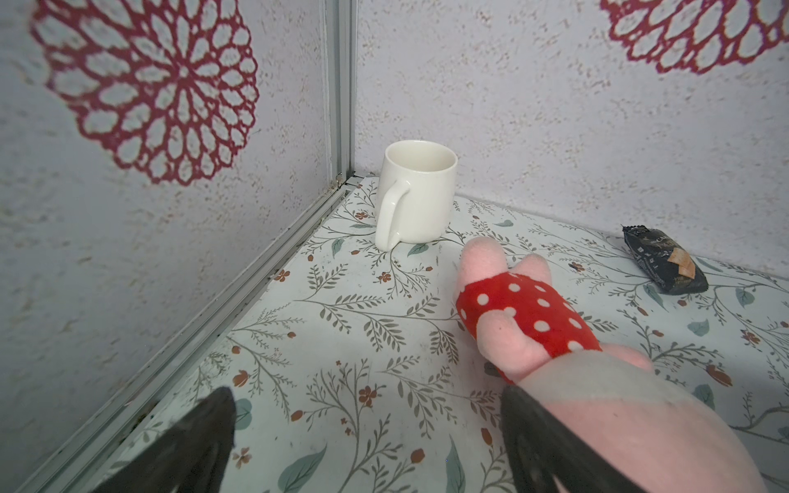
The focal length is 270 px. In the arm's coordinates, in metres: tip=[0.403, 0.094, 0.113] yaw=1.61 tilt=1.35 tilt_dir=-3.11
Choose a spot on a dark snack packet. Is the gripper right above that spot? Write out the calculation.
Dark snack packet: at (664, 261)
Where the gripper would land: (372, 484)
Error right in the image ≈ 0.304 m
Error up in the image ≈ 0.167 m
Image right, in the arm's axes = (cos(yaw), sin(yaw)) = (cos(1.61), sin(1.61)) = (-0.039, 0.999)
Image up, in the arm's axes = (-sin(yaw), cos(yaw)) = (-0.999, -0.039)
Move = error right × image right + error up × image up = 0.304 × (-0.039, 0.999) + 0.167 × (-0.999, -0.039) = (-0.179, 0.297) m
New position = tip + move = (0.403, 0.094) + (-0.179, 0.297) = (0.224, 0.391) m
Distance to move = √((-0.179)² + 0.297²) = 0.347 m
Lined up (within 0.02 m)? 0.347 ≥ 0.02, so no
